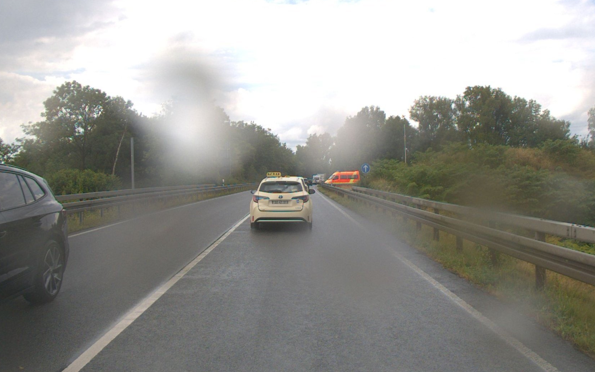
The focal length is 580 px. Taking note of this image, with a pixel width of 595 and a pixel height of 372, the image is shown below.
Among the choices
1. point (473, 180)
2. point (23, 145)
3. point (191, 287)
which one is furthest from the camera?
point (23, 145)

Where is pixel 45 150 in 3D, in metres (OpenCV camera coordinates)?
(-31.22, -4.20, 72.02)

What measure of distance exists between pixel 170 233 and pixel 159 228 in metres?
1.52

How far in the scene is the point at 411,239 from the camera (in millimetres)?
13469

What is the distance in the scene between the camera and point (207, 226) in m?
17.4

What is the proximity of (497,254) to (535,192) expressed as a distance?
2272 centimetres

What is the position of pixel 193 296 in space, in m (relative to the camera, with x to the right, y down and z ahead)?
(-1.30, 1.32, 7.33)

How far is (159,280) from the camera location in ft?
28.0

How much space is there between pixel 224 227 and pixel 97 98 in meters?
51.8

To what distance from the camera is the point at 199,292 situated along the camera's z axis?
24.5 feet

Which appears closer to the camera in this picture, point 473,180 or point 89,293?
point 89,293

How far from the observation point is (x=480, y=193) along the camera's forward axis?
27015 mm

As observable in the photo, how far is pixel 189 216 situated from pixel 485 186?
1370cm

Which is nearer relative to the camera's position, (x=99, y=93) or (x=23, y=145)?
(x=99, y=93)

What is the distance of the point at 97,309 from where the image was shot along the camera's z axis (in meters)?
6.67

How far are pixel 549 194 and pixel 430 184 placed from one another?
7.81 metres

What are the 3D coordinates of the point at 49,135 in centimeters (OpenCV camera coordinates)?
(-2731, -528, 6400)

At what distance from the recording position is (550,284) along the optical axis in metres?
8.38

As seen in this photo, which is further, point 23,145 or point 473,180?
point 23,145

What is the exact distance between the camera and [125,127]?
239 ft

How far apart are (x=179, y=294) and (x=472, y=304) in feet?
12.0

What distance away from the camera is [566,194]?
2979 centimetres

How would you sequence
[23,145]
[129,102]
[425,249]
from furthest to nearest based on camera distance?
[129,102] → [23,145] → [425,249]
